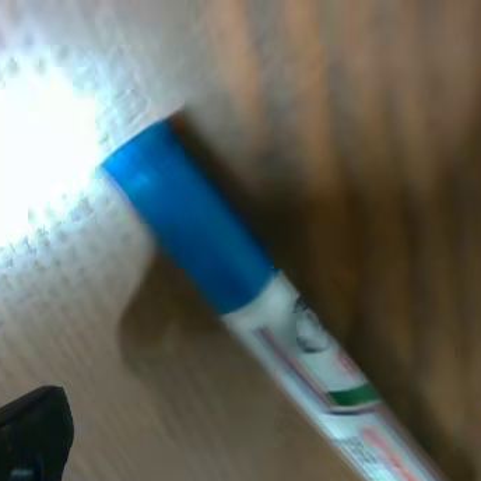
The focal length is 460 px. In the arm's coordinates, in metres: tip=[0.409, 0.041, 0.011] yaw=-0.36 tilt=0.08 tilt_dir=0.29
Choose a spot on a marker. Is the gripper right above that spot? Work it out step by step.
Marker: pixel (246, 316)
Going straight down, the gripper lands at: (269, 381)
Gap right in the picture ≈ -0.005 m
Gap up in the picture ≈ 0.018 m
Picture right, in the arm's axes = (cos(yaw), sin(yaw)) = (cos(-0.36), sin(-0.36)) = (0.936, -0.352)
Picture up, in the arm's axes = (-sin(yaw), cos(yaw)) = (0.352, 0.936)
Move = gap right × picture right + gap up × picture up = -0.005 × (0.936, -0.352) + 0.018 × (0.352, 0.936) = (0.002, 0.019) m
New position = tip + move = (0.409, 0.041) + (0.002, 0.019) = (0.411, 0.060) m
Distance to move = √(0.002² + 0.019²) = 0.019 m
Lined up (within 0.02 m)? 0.019 < 0.02, so yes
